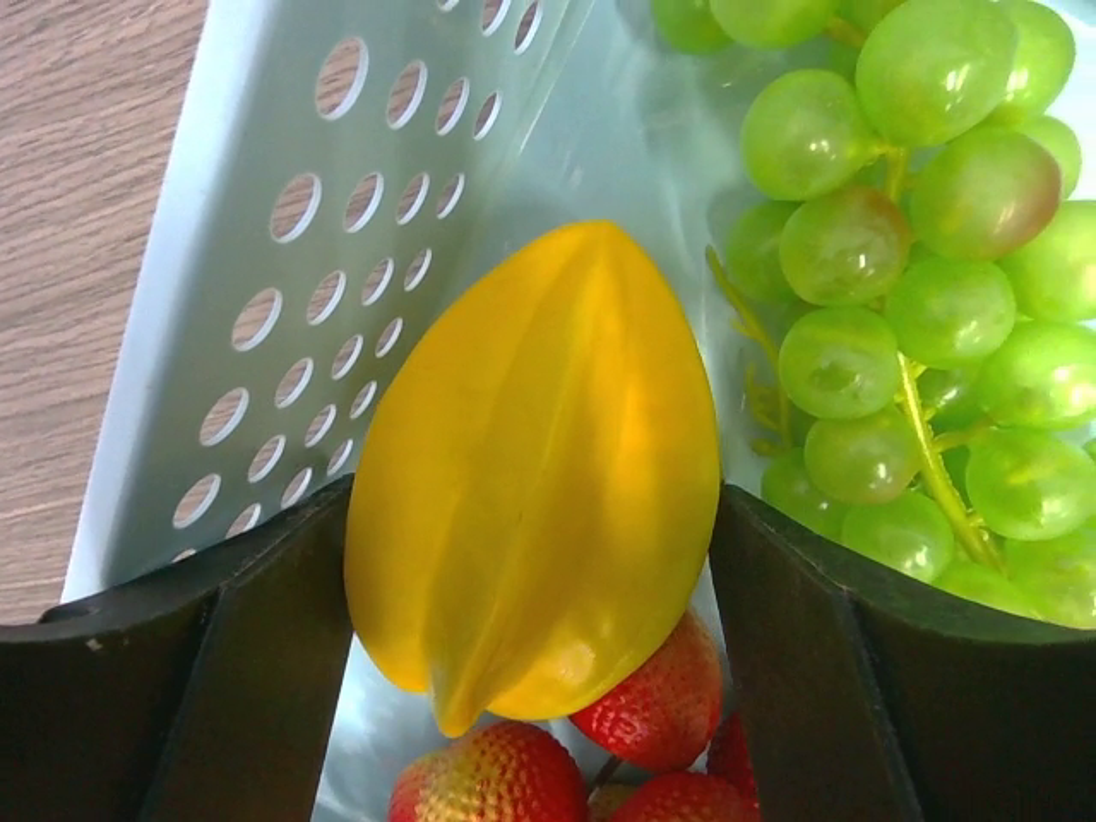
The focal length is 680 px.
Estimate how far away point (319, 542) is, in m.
0.11
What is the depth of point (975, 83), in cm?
8.3
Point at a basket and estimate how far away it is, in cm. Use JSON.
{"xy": [326, 238], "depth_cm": 9.0}
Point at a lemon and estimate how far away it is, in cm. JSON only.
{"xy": [542, 480], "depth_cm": 9.6}
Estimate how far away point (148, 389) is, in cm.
7.4
